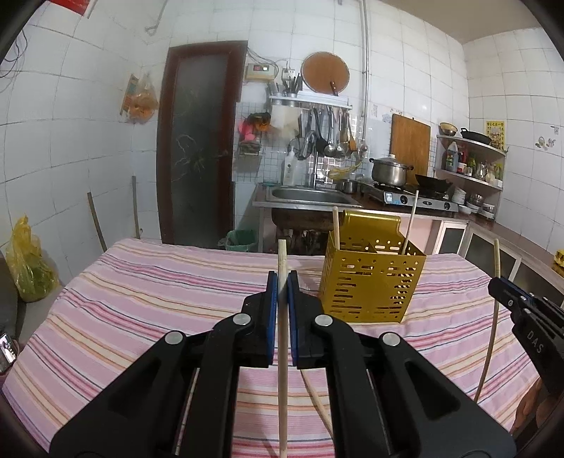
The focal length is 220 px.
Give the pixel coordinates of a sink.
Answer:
(307, 196)

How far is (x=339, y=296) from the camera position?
0.31 meters

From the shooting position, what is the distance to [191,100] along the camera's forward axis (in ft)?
4.39

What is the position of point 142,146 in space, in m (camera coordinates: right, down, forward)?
(-1.116, -0.622, 1.400)

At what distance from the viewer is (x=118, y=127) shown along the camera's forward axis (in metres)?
1.14

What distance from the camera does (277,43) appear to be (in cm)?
121.4

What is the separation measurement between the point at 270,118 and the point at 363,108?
2.428 feet

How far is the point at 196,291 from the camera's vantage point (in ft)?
1.15

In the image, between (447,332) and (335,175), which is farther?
(335,175)

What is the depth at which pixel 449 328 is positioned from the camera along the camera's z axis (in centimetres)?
27.0

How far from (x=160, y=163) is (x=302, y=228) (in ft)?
3.97

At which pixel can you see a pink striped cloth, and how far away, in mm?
(141, 299), 298 mm

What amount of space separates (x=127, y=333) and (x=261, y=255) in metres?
0.34

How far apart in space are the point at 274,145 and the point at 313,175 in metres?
0.35

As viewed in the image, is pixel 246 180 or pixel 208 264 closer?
pixel 208 264

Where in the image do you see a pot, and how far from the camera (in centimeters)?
[391, 173], 119.5 centimeters

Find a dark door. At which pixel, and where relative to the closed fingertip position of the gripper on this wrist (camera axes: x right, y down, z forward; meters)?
(197,148), offset (-0.625, -0.601, 1.339)

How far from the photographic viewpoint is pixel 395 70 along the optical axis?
131.1cm

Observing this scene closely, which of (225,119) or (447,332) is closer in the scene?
(447,332)

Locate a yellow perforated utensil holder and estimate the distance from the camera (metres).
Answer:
(370,282), 0.292 metres

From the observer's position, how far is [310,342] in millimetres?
66

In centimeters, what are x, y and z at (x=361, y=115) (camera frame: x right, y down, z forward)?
(60.8, -83.4, 143.0)

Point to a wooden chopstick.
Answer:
(282,352)
